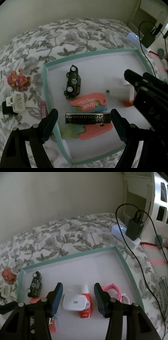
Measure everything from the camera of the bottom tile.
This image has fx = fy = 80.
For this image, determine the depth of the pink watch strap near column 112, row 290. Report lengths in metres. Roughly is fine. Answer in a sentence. From where the picture was taken, the pink watch strap near column 112, row 290 is about 0.17 m away.
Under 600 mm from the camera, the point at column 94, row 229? Yes
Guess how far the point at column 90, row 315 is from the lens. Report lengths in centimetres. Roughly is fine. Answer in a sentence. The distance from the camera to the point at column 90, row 315 is 12 cm.
